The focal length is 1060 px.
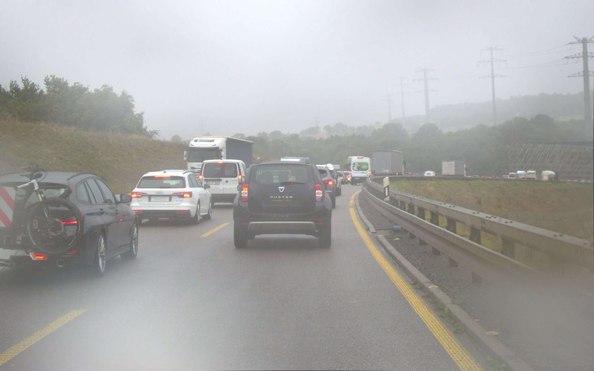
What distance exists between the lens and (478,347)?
8.86 metres

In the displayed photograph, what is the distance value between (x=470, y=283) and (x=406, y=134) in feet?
39.5

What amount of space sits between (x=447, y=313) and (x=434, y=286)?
1698 millimetres

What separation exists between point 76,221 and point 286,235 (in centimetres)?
645

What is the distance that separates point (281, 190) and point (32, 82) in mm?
6794

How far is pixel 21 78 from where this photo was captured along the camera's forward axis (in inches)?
496

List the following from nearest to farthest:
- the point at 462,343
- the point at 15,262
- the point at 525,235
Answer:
the point at 462,343
the point at 525,235
the point at 15,262

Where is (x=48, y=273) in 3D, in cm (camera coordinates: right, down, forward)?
(-301, 111, 1294)

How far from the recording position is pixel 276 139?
18605 mm

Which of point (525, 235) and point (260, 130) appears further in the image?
point (260, 130)

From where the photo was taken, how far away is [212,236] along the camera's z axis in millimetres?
23078

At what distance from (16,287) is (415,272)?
544 cm

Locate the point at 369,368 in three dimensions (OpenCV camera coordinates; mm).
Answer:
(566, 1413, 8044)

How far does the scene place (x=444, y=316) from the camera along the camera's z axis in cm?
1082

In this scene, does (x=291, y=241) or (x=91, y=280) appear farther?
(x=291, y=241)

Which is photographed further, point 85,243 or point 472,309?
point 85,243

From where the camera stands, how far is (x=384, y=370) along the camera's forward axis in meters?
8.06

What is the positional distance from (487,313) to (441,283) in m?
2.64

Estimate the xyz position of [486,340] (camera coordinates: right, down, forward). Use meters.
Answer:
(1.61, 1.33, 8.93)

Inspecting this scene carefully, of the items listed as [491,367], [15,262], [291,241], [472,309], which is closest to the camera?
[491,367]

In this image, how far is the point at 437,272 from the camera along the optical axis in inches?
566

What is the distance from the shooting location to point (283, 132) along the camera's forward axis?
1862cm

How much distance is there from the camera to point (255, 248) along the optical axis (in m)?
18.9
